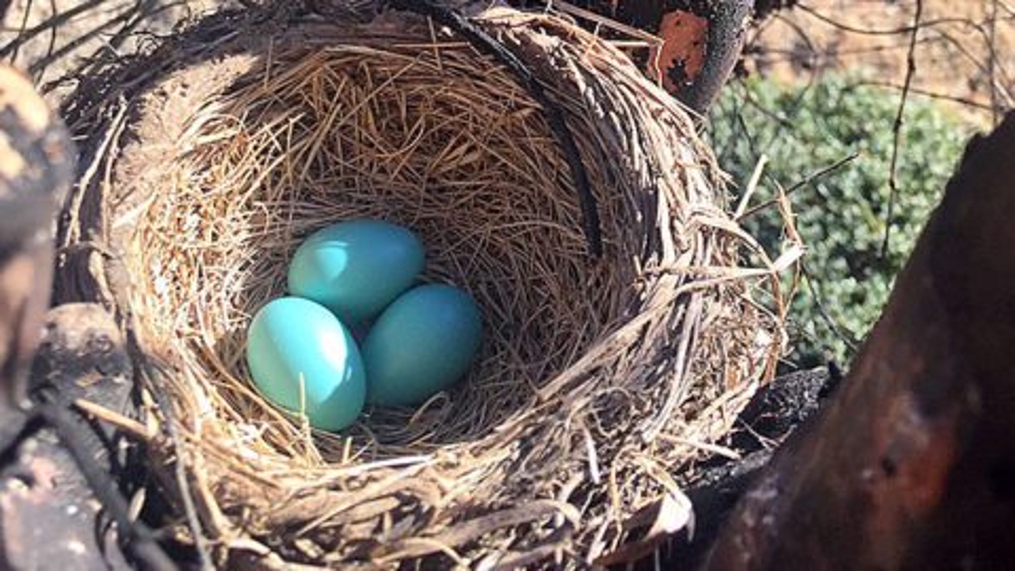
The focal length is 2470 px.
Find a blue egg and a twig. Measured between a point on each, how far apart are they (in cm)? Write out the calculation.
Blue egg: pixel (356, 267), depth: about 54.0 cm
Twig: pixel (798, 187), depth: about 52.1 cm
Offset in the image plane: about 9.6 cm
Depth offset = 54.0 - 52.1 = 1.9 cm
Distance = sqrt(offset in the image plane^2 + depth offset^2) = sqrt(9.6^2 + 1.9^2) = 9.8 cm
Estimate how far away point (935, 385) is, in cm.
40.3
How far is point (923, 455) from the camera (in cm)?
40.4
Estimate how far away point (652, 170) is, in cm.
49.7
